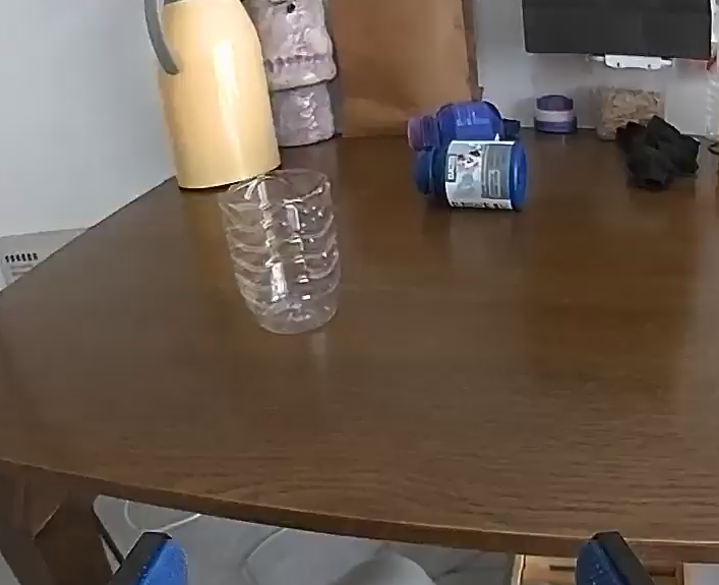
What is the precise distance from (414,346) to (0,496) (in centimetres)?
39.5

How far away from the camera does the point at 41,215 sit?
1.297 meters

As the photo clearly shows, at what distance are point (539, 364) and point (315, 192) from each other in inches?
6.52

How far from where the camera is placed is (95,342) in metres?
0.436

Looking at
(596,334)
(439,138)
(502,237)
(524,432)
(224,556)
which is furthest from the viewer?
(224,556)

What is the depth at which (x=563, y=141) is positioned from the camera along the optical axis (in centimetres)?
80.2

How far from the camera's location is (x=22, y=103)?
116.8 cm

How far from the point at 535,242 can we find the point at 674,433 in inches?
9.80

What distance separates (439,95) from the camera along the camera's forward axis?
2.837 ft

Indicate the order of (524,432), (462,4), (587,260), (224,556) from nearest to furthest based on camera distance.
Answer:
(524,432), (587,260), (462,4), (224,556)

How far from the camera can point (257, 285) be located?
1.279ft

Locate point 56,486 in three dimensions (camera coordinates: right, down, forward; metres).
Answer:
(-0.172, 0.104, 0.310)

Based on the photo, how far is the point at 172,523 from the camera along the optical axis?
1.235m

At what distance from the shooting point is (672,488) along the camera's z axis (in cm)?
23.8

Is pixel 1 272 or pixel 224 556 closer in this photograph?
pixel 224 556

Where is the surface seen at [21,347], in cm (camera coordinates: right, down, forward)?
(-27.0, 3.7, 44.8)

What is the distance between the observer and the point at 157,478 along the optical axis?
0.292 meters

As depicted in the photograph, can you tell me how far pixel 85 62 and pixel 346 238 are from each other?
0.850 meters

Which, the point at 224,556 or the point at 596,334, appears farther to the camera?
the point at 224,556

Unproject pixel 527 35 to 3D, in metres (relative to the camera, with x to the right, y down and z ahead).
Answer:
(0.215, -0.344, 0.757)

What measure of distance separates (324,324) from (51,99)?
3.445 ft

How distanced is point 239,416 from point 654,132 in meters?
0.561

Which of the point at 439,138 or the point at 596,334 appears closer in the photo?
the point at 596,334
